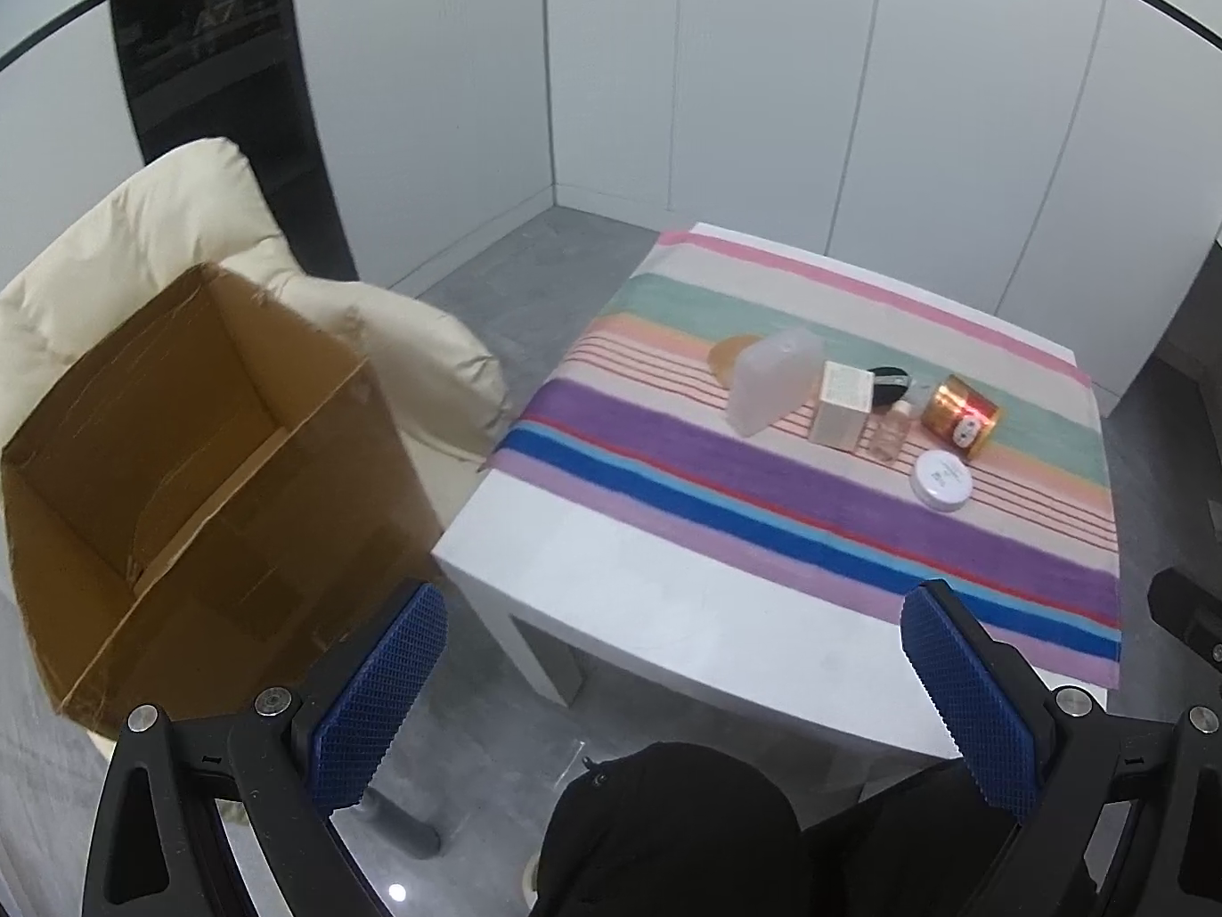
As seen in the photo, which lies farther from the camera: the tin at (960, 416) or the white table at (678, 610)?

That's the tin.

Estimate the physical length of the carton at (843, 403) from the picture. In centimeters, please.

That's around 7.0cm.

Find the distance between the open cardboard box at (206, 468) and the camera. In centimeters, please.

40.8cm, roughly.

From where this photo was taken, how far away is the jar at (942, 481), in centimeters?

About 41.6cm from the camera.

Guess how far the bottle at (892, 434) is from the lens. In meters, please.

Its depth is about 0.448m.

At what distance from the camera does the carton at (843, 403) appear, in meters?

The depth is 0.420m.

